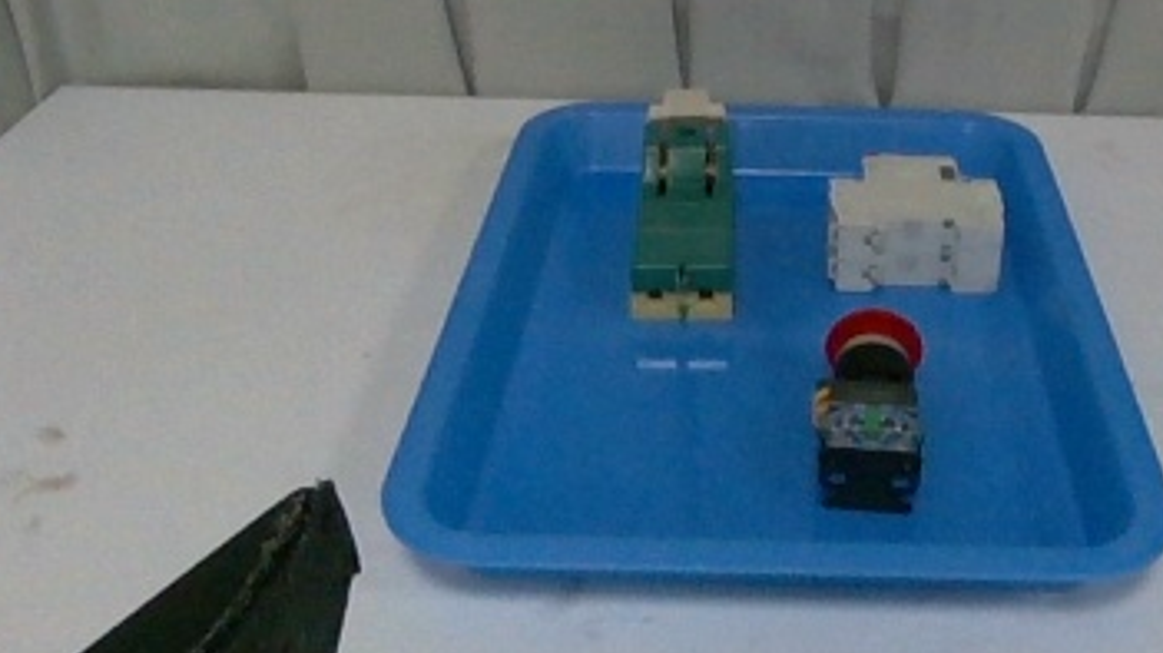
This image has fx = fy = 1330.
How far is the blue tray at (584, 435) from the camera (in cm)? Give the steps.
Physical size: about 25.7 cm
Opposite edges: (442, 337), (1114, 351)
Size in pixels = sqrt((1114 - 442)^2 + (351 - 337)^2) = 672 px
Depth = focal length * physical size / size in pixels = 1330 * 25.7 / 672 = 50.9 cm
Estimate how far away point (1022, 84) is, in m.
0.747
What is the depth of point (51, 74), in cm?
75.8
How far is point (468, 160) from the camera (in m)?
0.697
